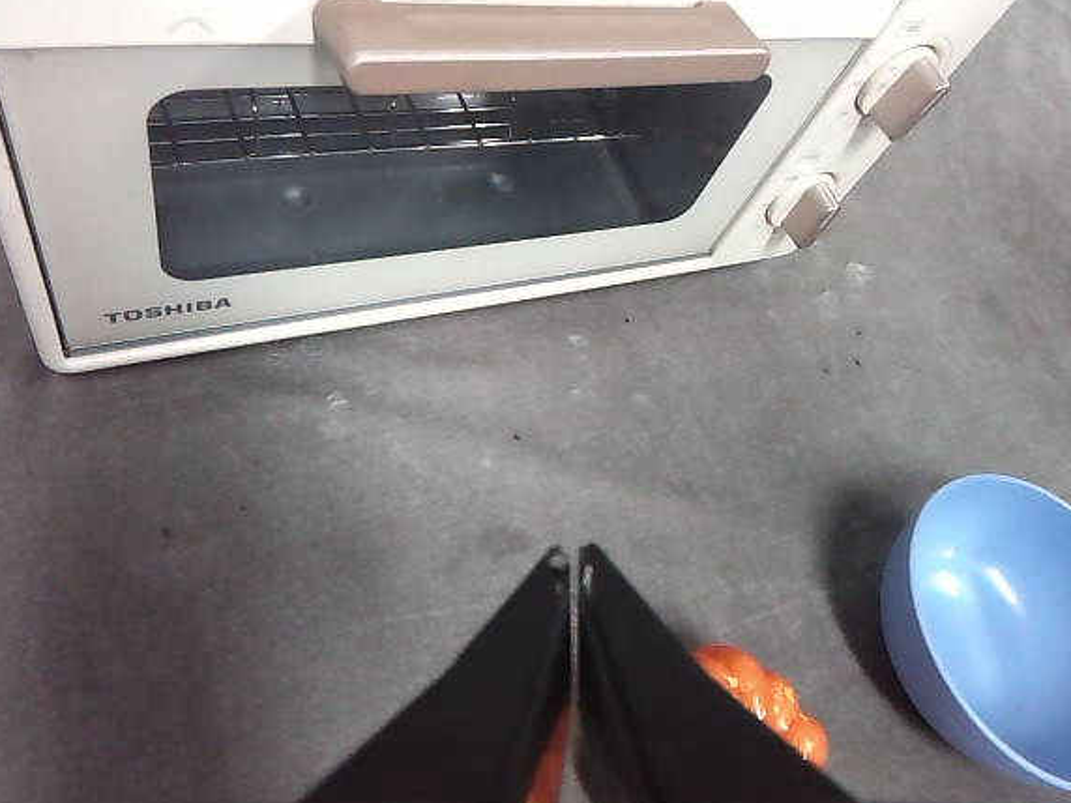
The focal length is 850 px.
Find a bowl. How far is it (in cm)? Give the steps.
Pixel: (1023, 641)
Endpoints: (1020, 480), (1020, 775)
Size in pixels = 775 - 480 = 295 px
True size: about 13.6 cm
Depth = focal length * true size / size in pixels = 850 * 13.6 / 295 = 39.2 cm
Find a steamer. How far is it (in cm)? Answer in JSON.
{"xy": [467, 122], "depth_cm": 43.2}
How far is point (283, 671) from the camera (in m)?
0.306
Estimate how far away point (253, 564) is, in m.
0.321
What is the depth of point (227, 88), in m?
0.240
